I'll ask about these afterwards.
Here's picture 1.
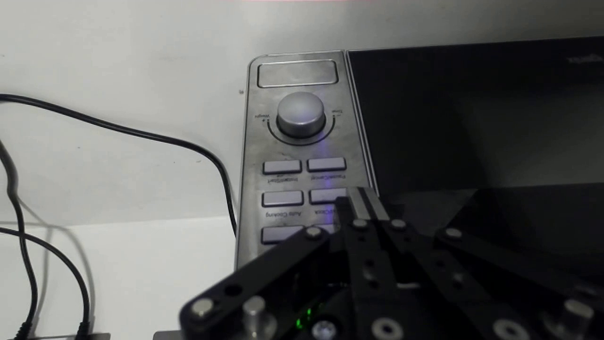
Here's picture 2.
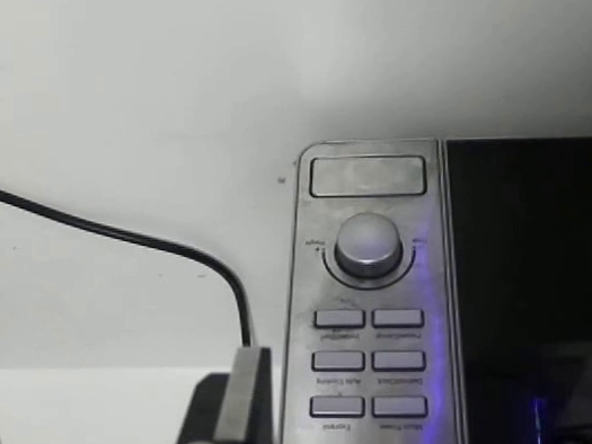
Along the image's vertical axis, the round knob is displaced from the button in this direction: up.
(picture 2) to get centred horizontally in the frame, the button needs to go left.
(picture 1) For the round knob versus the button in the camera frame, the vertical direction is up.
